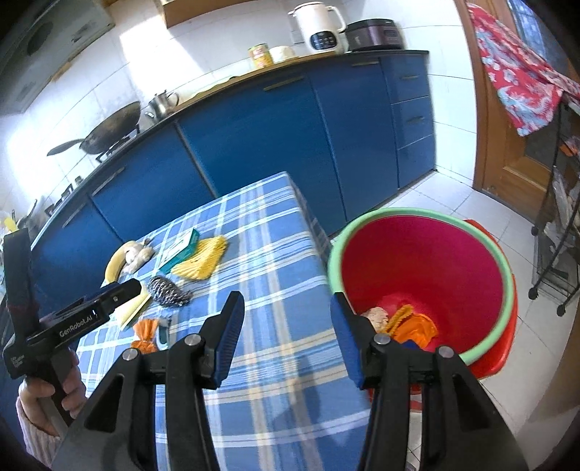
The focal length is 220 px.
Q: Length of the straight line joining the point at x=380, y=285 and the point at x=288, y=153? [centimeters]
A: 55.4 centimeters.
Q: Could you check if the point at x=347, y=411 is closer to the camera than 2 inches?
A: No.
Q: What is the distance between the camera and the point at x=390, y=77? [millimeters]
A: 724 millimeters.
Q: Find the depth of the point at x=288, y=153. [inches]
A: 29.4 inches.
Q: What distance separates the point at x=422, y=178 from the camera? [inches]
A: 45.9 inches.
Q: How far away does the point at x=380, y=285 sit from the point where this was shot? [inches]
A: 16.2 inches.
